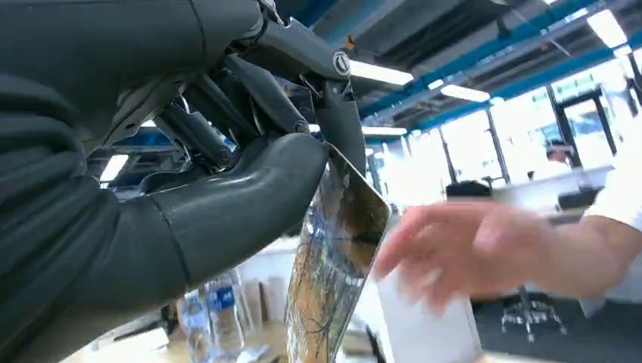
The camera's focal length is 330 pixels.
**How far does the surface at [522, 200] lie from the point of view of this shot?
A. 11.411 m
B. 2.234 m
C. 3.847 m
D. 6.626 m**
B

